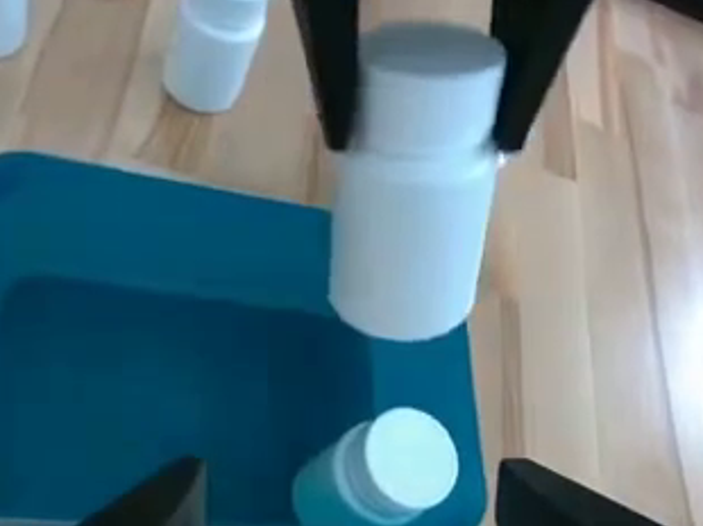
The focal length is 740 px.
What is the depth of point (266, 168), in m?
0.372
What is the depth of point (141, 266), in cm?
31.5
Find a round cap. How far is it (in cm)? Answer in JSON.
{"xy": [432, 62], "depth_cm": 15.6}
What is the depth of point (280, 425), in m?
0.320
